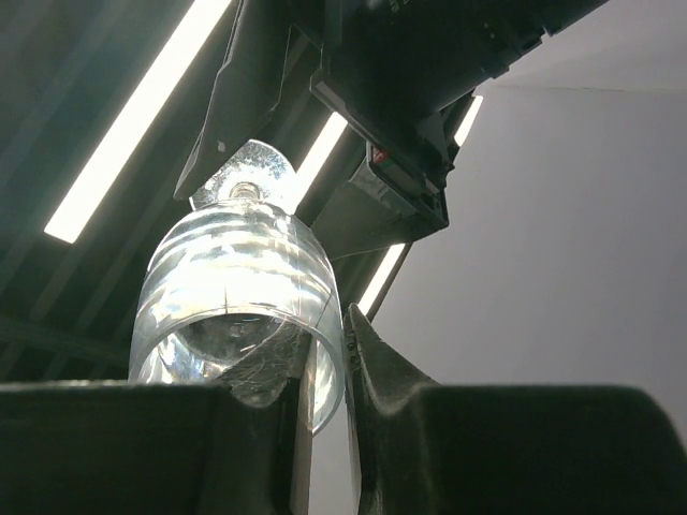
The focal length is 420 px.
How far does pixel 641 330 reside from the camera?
0.57 meters

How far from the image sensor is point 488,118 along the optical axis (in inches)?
34.13

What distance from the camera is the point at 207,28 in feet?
4.88

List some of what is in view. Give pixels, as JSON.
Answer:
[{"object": "glass wall", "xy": [232, 291]}]

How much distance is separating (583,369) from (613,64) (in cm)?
48.2

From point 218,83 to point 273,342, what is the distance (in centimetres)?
9.7

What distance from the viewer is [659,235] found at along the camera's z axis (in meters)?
0.60

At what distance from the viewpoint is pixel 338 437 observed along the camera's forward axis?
79.4 centimetres

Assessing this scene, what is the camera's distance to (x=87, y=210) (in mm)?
1410

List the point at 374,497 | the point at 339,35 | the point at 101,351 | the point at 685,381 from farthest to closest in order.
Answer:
the point at 101,351 → the point at 685,381 → the point at 339,35 → the point at 374,497

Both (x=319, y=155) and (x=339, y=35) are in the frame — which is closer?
(x=339, y=35)

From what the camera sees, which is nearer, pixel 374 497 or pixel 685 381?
pixel 374 497

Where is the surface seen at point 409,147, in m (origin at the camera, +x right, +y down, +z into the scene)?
(0.032, -0.048, 0.181)

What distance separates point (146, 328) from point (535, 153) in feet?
2.63

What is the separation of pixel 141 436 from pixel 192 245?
0.340 feet

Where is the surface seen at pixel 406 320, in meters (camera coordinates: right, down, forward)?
(0.134, 0.114, 0.800)

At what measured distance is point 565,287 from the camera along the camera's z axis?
645 millimetres

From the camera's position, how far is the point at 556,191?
71.4 centimetres
